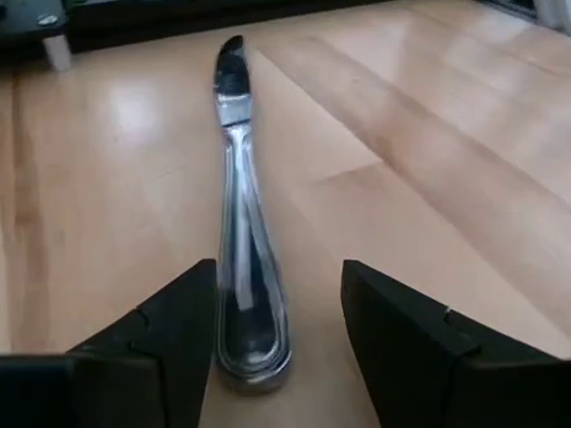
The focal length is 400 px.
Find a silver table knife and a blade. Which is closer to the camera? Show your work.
Silver table knife: at (254, 343), depth ≈ 10.4 cm
Blade: at (232, 77), depth ≈ 19.1 cm
Compare the depths: 10.4 < 19.1
Closer: silver table knife
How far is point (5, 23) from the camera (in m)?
0.20
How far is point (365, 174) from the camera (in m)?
0.16
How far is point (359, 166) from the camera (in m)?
0.16
